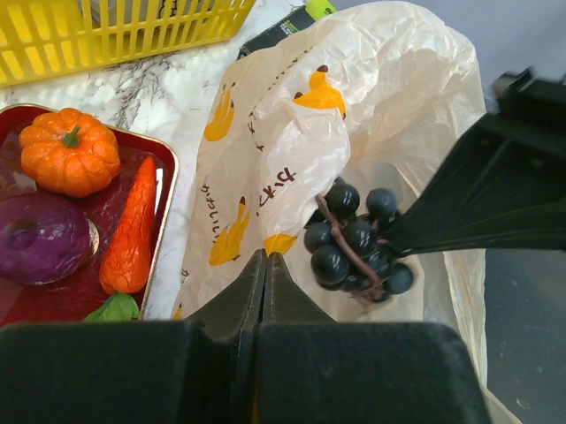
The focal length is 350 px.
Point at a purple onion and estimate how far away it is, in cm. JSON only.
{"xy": [40, 236], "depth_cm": 26.4}
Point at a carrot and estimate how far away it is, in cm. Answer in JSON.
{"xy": [130, 234], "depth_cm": 31.5}
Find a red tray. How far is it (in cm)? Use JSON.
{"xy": [170, 168], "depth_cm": 36.9}
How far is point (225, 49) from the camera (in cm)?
45.9
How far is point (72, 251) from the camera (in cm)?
28.2
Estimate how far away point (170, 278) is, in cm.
34.9
